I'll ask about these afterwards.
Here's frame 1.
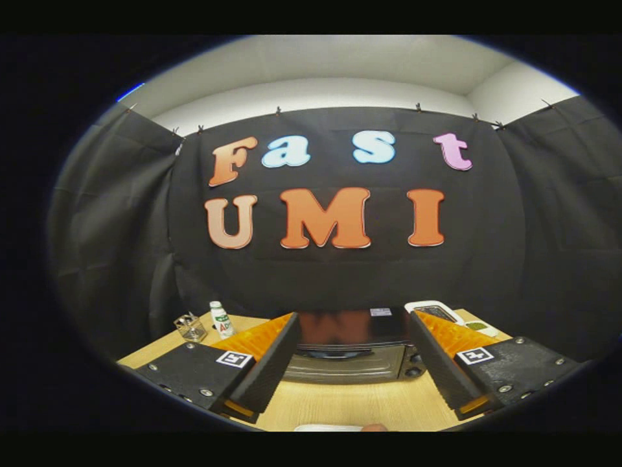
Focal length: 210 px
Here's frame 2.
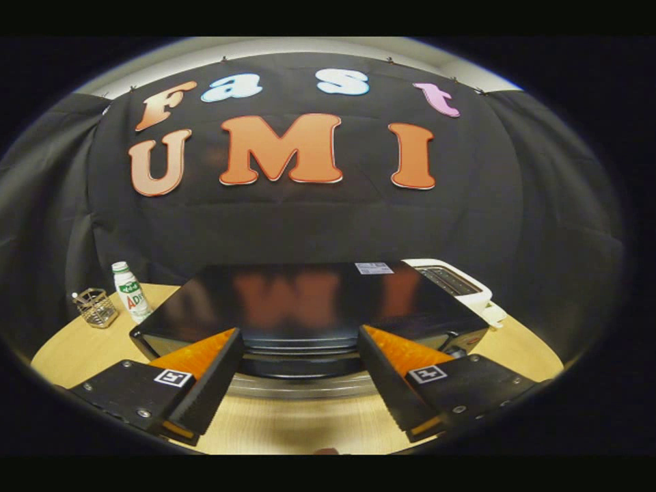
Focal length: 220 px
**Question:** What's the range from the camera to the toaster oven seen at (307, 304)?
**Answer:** About 236 mm

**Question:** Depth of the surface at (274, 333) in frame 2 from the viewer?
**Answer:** About 179 mm

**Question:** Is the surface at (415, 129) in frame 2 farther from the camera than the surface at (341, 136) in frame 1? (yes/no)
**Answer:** No

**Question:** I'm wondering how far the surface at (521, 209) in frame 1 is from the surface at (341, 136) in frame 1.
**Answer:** About 1065 mm

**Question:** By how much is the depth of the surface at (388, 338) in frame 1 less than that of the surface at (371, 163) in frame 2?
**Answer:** 322 mm

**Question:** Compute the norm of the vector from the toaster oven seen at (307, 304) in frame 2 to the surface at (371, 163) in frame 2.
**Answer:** About 640 mm

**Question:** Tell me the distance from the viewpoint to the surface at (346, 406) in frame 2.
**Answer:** About 245 mm

